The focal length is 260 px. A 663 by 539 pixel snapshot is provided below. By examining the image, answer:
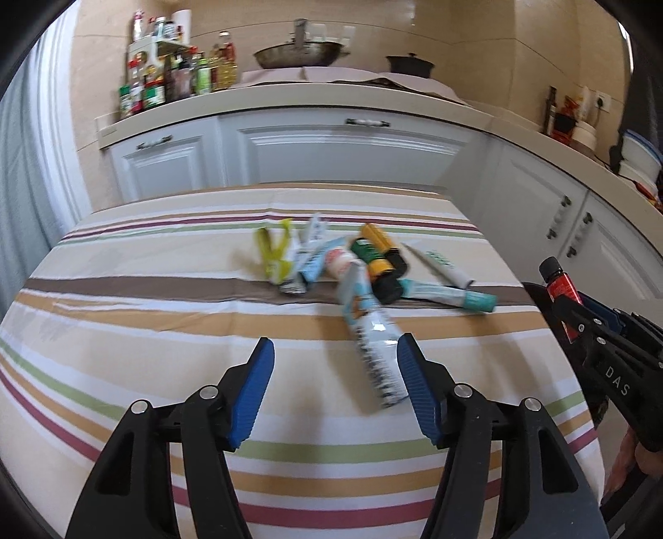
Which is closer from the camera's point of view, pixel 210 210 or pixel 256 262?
pixel 256 262

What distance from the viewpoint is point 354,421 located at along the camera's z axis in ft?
0.443

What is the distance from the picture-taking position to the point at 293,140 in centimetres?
59.8

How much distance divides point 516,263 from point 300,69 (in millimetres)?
872

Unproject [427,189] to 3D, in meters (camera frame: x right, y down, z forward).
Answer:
(0.294, -0.283, 0.742)

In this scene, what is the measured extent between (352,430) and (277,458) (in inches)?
1.88

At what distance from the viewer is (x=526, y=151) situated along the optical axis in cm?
48.3

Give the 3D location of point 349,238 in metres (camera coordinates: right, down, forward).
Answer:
(0.017, -0.044, 0.282)

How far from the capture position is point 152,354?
15.3 cm

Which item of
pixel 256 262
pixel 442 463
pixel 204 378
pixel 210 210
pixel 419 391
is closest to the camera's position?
pixel 419 391

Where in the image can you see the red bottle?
[560,285]

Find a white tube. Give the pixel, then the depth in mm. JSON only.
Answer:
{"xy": [371, 336], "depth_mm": 158}

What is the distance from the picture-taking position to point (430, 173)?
70.1 centimetres

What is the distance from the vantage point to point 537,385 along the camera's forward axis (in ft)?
0.471

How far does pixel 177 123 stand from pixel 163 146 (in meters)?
0.081

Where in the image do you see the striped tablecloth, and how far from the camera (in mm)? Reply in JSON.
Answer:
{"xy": [124, 332], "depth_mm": 163}

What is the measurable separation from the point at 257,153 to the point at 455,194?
0.638m

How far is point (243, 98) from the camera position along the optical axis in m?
0.484

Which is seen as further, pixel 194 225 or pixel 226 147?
pixel 226 147

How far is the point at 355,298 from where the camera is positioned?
7.14 inches
